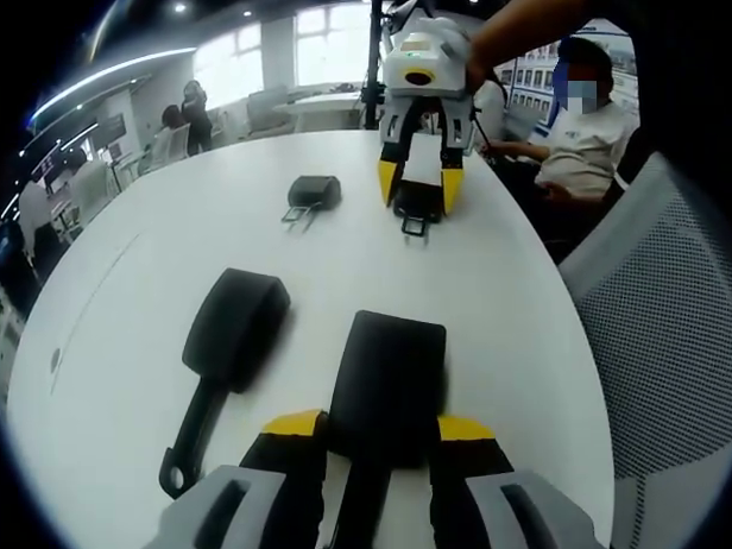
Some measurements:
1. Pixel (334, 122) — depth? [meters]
Maybe 1.923 m.
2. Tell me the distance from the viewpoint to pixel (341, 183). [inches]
12.5 in.
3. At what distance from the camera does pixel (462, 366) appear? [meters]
Looks like 0.137 m.
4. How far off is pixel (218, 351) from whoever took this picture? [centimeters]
12.0 cm or so.
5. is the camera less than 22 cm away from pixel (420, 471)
yep
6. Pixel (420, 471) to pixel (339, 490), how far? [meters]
That's roughly 0.041 m.
